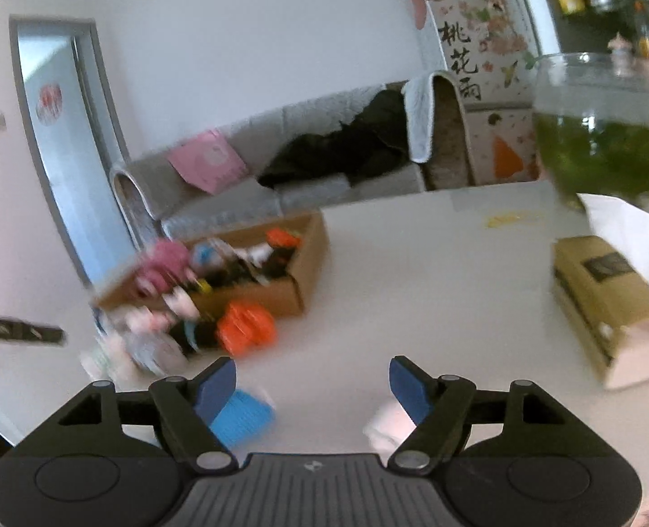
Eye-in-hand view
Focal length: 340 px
How far does pixel (231,439) sit from the blue sock at (243,413)? -> 0.8 inches
Tell me the distance from the viewpoint to the blue sock at (243,413). -> 7.6 inches
Need the closer of pixel (317,382) and pixel (200,353) to the camera. -> pixel (317,382)
Range to pixel (231,439)? -> 7.3 inches
How far into the scene is pixel (489,323), counting from the camera? -> 10.1 inches
Need depth of pixel (470,304) from the camera. -> 11.3 inches
